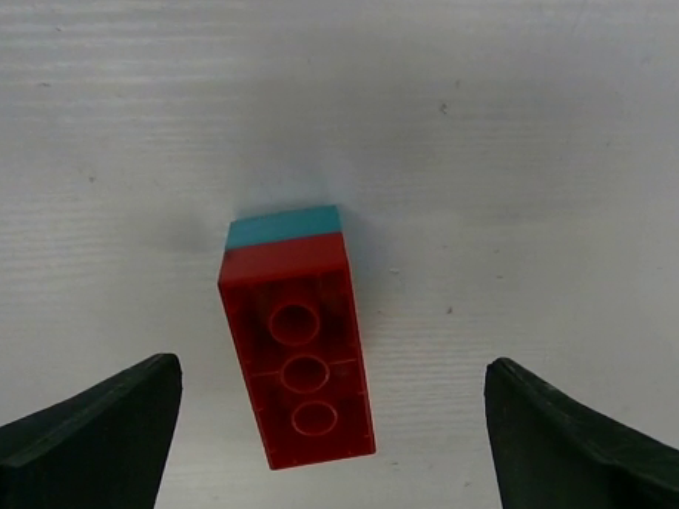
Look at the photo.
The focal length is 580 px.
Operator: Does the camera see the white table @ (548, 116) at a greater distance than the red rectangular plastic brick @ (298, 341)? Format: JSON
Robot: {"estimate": true}
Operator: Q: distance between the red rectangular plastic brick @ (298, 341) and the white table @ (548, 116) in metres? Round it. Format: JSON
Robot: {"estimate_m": 0.10}
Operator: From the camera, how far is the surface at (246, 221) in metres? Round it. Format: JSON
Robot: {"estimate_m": 0.17}
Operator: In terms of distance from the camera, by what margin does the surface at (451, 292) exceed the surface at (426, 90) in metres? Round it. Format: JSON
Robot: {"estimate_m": 0.03}
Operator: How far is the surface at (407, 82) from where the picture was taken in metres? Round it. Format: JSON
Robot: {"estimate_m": 0.16}
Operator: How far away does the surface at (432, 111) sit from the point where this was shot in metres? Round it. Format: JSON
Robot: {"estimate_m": 0.17}
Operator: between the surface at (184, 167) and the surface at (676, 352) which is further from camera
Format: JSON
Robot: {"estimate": "surface at (676, 352)"}
